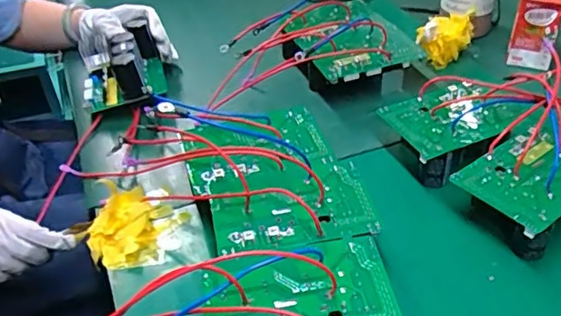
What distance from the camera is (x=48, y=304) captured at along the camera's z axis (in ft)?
2.459

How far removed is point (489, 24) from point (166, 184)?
634mm

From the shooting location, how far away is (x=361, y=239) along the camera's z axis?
1.673ft

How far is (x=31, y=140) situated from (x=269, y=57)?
0.431 metres

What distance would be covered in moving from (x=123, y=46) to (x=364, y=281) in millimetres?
525

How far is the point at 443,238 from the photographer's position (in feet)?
1.887

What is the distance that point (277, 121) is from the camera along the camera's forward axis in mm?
677

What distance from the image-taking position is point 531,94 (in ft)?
2.119

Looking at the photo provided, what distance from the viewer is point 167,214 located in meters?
0.636

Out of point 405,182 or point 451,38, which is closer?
point 405,182

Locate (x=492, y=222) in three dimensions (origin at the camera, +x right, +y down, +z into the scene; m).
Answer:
(0.229, 0.070, 0.578)

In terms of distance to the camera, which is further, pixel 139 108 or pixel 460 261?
pixel 139 108

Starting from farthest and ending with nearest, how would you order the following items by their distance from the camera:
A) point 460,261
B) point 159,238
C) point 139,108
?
point 139,108, point 159,238, point 460,261

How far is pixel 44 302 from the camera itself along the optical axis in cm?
74.5

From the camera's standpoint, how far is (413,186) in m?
0.655

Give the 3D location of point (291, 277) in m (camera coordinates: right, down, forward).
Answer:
(0.011, 0.106, 0.481)

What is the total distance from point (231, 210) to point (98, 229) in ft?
0.498

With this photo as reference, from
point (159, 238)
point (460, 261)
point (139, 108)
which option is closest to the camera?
point (460, 261)

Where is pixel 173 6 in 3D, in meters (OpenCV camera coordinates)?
(-0.290, -0.411, 1.565)

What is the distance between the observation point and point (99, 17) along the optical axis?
3.035ft

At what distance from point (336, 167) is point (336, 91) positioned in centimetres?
24.8

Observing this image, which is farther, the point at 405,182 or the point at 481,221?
the point at 405,182

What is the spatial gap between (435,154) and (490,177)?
0.216 feet
